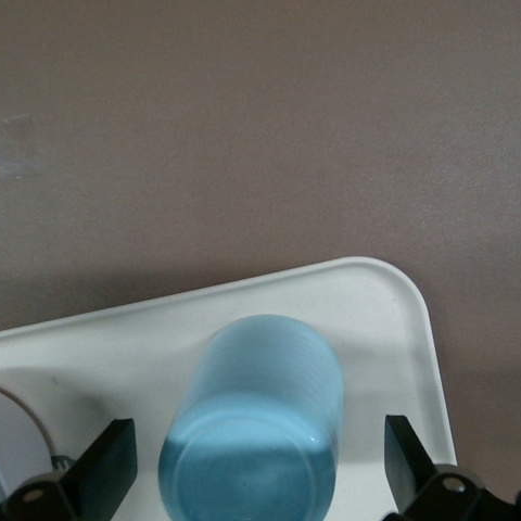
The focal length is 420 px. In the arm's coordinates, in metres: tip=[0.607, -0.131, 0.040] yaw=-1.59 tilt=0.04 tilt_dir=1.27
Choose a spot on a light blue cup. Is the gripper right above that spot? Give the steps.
Light blue cup: pixel (250, 453)
Spot straight below the gripper: (262, 424)
Offset right in the image ≈ 0.001 m
Offset up in the image ≈ 0.011 m, ignoring height (the point only appears below the landing spot because of the viewpoint)
Image right, in the arm's axes = (cos(yaw), sin(yaw)) = (cos(-1.59), sin(-1.59)) = (-0.019, -1.000)
Image up, in the arm's axes = (-sin(yaw), cos(yaw)) = (1.000, -0.019)
Move = offset right × image right + offset up × image up = 0.001 × (-0.019, -1.000) + 0.011 × (1.000, -0.019) = (0.011, -0.001) m
Goal = tip + move = (0.607, -0.131) + (0.011, -0.001) = (0.618, -0.132) m
Distance to move = √(0.011² + (-0.001)²) = 0.011 m
Lined up (within 0.02 m)? 0.011 < 0.02, so yes
